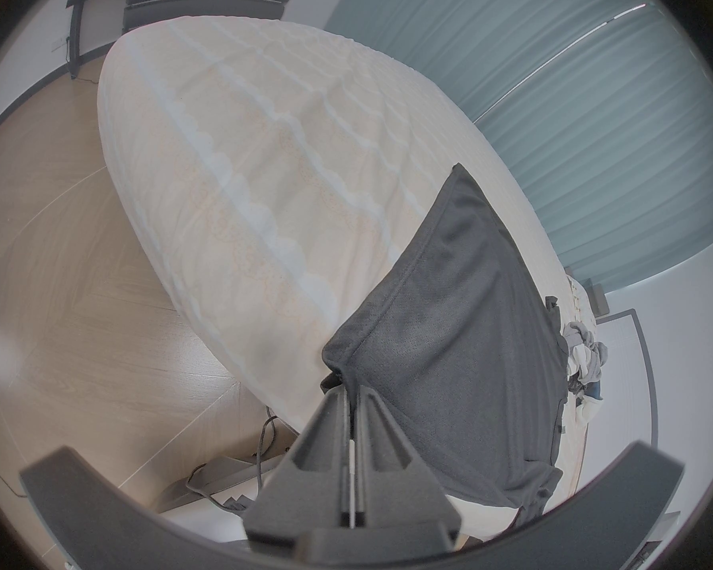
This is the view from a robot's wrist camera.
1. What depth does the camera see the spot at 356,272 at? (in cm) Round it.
14
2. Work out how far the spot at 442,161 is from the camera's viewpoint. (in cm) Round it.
31
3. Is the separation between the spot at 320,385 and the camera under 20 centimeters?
yes
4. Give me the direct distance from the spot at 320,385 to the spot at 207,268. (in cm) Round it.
9
